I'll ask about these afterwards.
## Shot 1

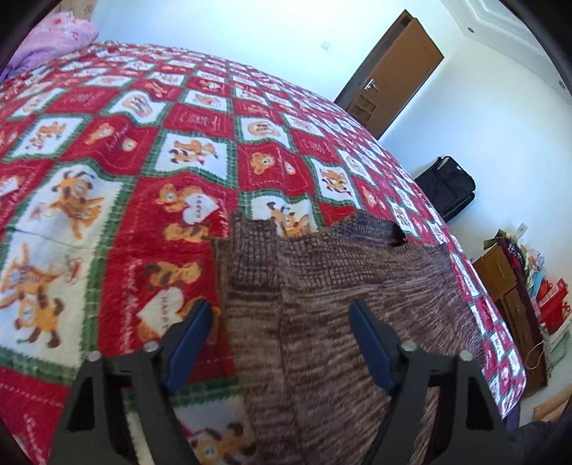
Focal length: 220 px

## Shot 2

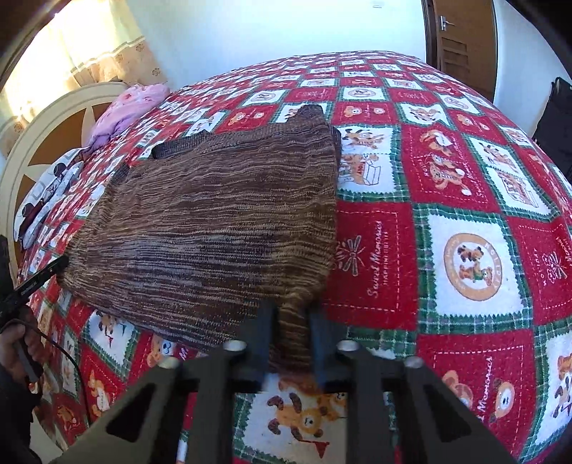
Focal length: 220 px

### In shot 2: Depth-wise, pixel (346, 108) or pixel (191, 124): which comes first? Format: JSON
{"value": "pixel (346, 108)"}

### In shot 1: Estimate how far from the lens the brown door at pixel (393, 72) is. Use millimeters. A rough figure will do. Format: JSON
{"value_mm": 1545}

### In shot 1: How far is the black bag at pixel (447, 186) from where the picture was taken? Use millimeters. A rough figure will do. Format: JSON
{"value_mm": 1589}

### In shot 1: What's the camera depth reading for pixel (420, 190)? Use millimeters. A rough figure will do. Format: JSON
{"value_mm": 680}

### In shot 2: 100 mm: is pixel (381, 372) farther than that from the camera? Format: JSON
{"value": false}

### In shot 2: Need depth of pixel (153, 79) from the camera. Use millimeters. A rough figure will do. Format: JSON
{"value_mm": 1226}

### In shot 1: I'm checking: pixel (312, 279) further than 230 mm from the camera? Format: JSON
{"value": false}

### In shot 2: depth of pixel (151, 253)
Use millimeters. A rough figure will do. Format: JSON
{"value_mm": 160}

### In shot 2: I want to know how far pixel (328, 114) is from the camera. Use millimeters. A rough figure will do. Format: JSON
{"value_mm": 276}

